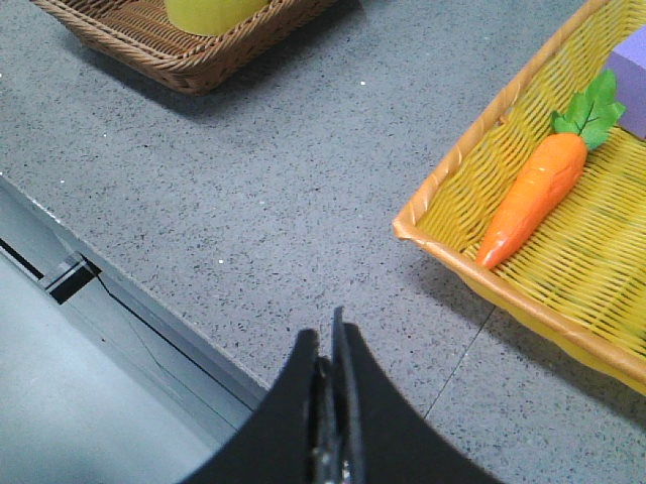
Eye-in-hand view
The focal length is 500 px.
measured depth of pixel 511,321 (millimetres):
336
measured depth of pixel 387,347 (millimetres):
326
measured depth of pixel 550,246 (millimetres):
362
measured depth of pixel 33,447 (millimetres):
1063
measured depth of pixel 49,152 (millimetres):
438
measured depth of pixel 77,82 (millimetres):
498
